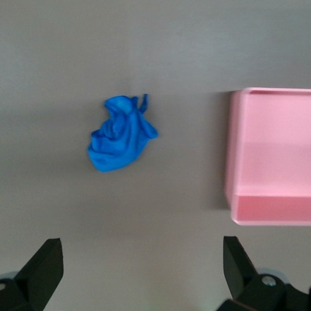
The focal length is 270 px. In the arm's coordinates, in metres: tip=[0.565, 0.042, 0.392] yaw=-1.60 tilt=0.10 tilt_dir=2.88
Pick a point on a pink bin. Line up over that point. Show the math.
Pink bin: pixel (307, 219)
Spot straight below the gripper: (158, 130)
Error right in the picture ≈ 0.271 m
Error up in the picture ≈ -0.153 m
Picture right, in the arm's axes = (cos(yaw), sin(yaw)) = (cos(-1.60), sin(-1.60)) = (-0.029, -1.000)
Picture up, in the arm's axes = (-sin(yaw), cos(yaw)) = (1.000, -0.029)
Move = error right × picture right + error up × picture up = 0.271 × (-0.029, -1.000) + (-0.153) × (1.000, -0.029) = (-0.161, -0.267) m
Target = tip + move = (0.565, 0.042) + (-0.161, -0.267) = (0.404, -0.225) m
Length of the move = √((-0.161)² + (-0.267)²) = 0.312 m
Lined up already (within 0.02 m)? 0.312 ≥ 0.02, so no
